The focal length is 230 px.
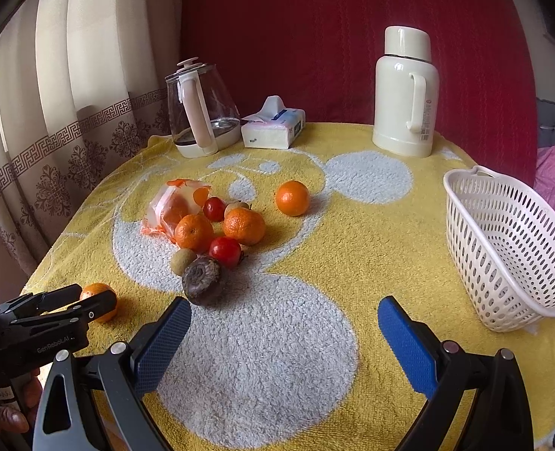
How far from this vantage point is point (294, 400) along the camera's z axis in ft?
0.37

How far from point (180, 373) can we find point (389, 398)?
0.472 feet

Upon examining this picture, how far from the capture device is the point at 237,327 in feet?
0.53

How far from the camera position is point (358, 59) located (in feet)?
2.25

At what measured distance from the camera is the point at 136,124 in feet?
2.22

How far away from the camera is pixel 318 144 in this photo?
1.349 feet

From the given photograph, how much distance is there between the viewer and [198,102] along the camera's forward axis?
0.33 metres

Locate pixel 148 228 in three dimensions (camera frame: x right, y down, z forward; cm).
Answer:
(-16.0, 0.2, 25.5)

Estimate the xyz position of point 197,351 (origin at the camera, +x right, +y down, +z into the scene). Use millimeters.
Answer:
(-60, 93, 146)

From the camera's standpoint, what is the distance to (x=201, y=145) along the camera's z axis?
381 mm

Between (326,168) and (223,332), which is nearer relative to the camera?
(223,332)

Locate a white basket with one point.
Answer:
(510, 247)

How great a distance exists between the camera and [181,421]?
0.330 ft

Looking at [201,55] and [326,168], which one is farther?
[201,55]

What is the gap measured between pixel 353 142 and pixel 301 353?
1.276ft

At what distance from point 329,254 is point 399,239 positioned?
2.92 inches

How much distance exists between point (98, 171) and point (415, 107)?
2.952 ft

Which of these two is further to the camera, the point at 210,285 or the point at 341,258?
the point at 341,258
